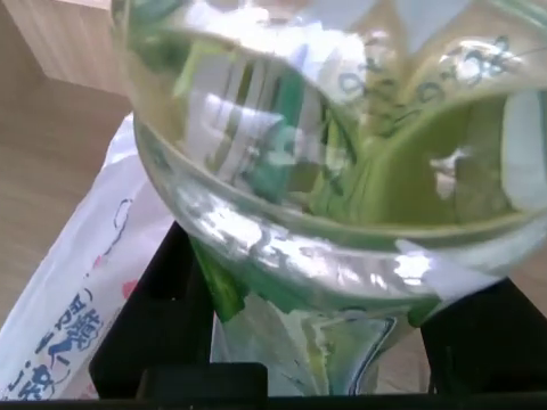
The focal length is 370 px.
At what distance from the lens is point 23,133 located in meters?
0.528

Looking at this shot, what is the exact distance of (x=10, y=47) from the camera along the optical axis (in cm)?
54.8

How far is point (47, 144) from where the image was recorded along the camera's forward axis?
514 mm

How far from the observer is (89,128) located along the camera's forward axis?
534mm

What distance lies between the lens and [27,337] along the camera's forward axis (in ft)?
1.014

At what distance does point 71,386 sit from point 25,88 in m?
0.489

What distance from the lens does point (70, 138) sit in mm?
521

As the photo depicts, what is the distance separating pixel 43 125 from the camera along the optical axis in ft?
1.768

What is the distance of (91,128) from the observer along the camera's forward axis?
534 mm

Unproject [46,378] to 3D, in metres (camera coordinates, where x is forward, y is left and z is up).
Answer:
(0.318, 0.197, -0.151)

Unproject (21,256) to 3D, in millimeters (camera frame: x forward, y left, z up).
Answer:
(405, 278, -57)

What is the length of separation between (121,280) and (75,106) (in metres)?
0.342

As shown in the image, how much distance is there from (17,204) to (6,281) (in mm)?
109

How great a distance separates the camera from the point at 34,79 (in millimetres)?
599

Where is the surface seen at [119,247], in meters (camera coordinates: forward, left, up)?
(0.354, 0.148, -0.041)
